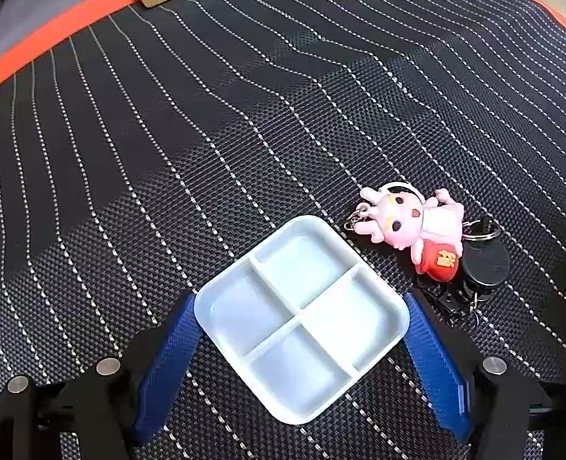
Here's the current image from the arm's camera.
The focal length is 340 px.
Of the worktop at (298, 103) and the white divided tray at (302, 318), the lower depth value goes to the white divided tray.
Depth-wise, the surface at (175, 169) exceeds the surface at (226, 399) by 34 mm.
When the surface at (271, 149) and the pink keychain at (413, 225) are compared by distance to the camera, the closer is the pink keychain at (413, 225).
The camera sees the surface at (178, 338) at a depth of 96 mm.
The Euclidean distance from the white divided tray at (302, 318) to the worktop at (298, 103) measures 102 mm.
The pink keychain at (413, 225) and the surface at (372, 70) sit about 98 mm from each other.
